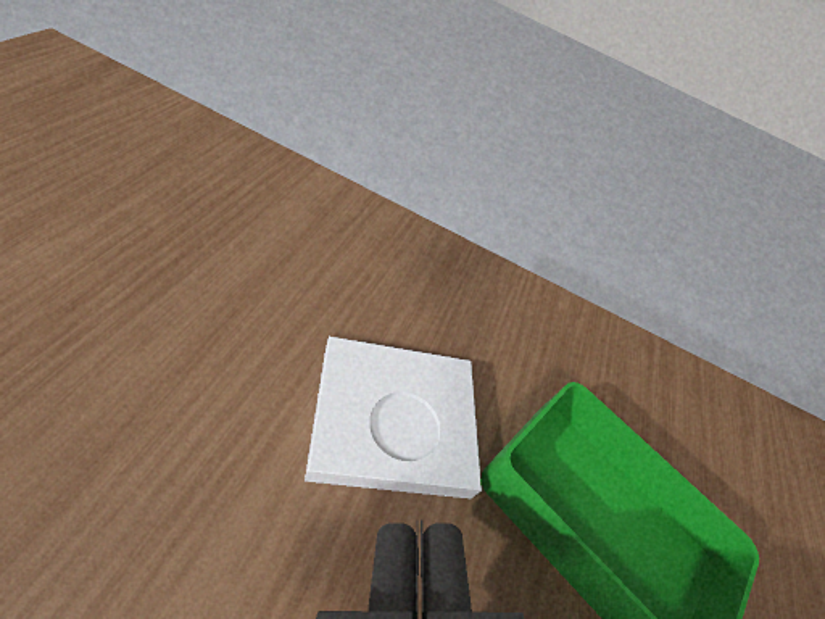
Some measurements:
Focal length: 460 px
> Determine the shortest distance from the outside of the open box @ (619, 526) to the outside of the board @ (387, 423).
0.6 cm
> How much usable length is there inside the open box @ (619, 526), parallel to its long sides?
10.0 cm
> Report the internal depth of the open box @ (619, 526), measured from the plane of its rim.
2.4 cm
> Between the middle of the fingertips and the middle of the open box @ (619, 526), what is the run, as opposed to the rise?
9.9 cm
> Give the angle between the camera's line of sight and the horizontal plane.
48 deg
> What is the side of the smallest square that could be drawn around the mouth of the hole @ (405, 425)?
3.2 cm
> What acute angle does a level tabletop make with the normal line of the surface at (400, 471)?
88 deg
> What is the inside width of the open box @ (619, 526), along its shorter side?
6.2 cm
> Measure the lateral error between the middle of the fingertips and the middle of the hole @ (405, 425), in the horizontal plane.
4.9 cm
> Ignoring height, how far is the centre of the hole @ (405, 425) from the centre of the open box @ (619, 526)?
10.0 cm
